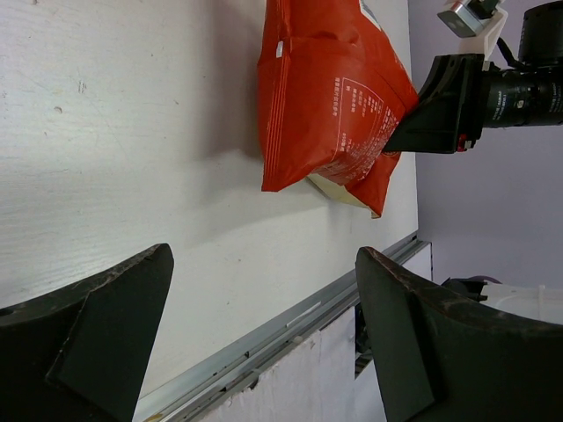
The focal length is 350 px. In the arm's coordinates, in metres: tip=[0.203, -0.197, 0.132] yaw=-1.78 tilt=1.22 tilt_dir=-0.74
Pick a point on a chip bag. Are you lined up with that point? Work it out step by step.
Chip bag: pixel (337, 91)
Spot straight below the gripper: (119, 246)
Offset right in the picture: about 0.097 m
Offset up in the picture: about 0.106 m
Picture right, in the arm's axes = (cos(yaw), sin(yaw)) = (cos(-1.78), sin(-1.78)) = (-0.208, -0.978)
Picture up, in the arm's axes = (-sin(yaw), cos(yaw)) = (0.978, -0.208)
Move = offset right * picture right + offset up * picture up = 0.097 * (-0.208, -0.978) + 0.106 * (0.978, -0.208) = (0.083, -0.117) m
New position = tip + move = (0.203, -0.197) + (0.083, -0.117) = (0.286, -0.314) m
Length of the move = sqrt(0.083^2 + (-0.117)^2) = 0.143 m
Lined up (within 0.02 m)? 0.143 >= 0.02, so no
